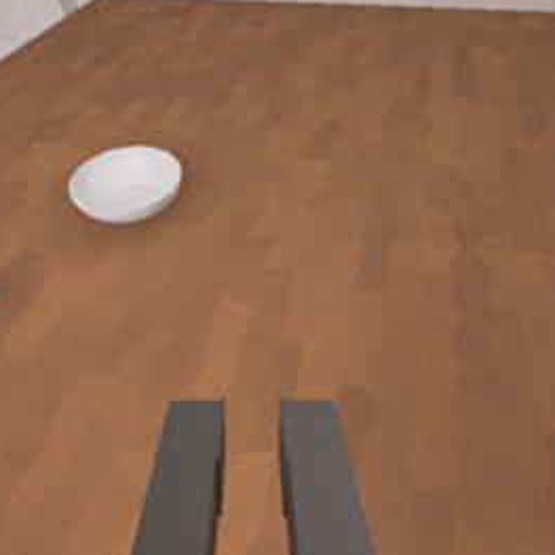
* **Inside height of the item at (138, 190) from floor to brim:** 1.0 in
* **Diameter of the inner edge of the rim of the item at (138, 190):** 3.5 in
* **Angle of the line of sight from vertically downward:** 42°
